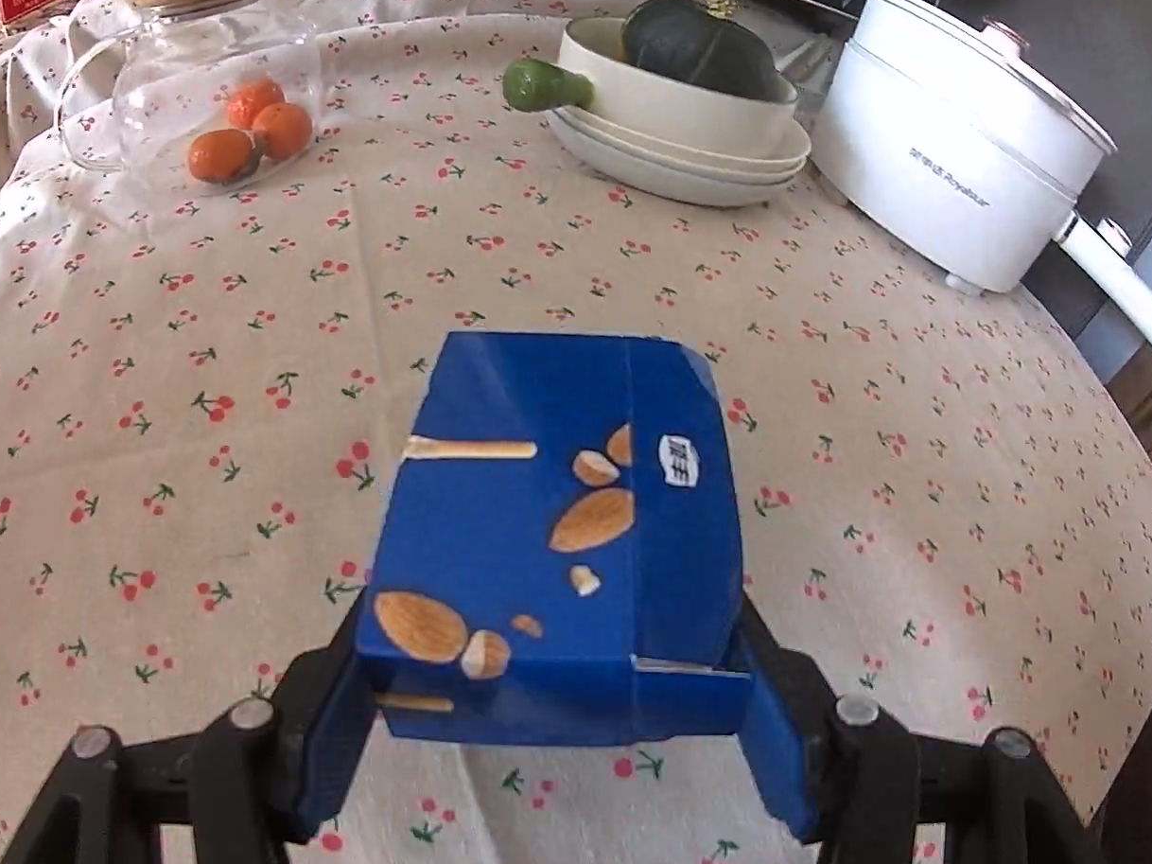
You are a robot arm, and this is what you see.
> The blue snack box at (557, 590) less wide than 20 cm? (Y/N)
Y
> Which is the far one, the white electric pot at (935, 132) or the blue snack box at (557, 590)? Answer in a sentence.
Looking at the white electric pot at (935, 132) and the blue snack box at (557, 590), the one further back is the white electric pot.
